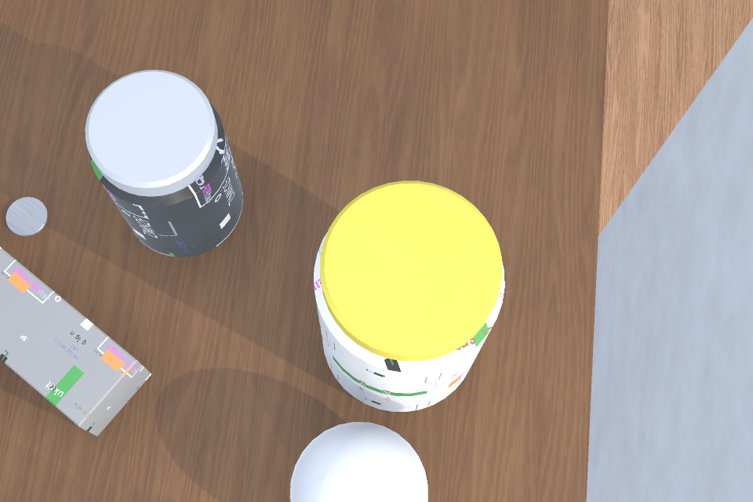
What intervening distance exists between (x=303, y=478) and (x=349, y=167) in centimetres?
18.7

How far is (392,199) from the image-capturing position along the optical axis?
43.6 cm

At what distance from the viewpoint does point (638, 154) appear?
1.62 m

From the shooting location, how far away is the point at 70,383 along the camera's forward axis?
509 mm

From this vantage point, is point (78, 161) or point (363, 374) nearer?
point (363, 374)

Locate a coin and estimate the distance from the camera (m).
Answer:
(27, 216), 0.573 m

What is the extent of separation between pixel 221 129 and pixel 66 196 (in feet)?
0.43

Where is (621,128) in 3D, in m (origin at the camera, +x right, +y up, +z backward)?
(0.387, 0.194, -1.630)

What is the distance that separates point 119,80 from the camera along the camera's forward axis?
0.48 metres

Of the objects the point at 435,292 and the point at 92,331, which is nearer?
the point at 435,292

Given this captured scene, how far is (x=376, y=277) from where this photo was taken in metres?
0.43

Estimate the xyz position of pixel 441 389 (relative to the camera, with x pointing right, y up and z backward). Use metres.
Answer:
(0.032, -0.067, -0.500)

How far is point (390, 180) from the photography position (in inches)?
23.02

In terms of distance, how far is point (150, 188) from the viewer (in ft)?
1.54

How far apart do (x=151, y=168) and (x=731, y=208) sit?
22.01 inches

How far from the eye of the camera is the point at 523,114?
59.8 cm

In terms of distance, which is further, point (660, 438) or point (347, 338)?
point (660, 438)

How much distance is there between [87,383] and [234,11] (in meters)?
0.24
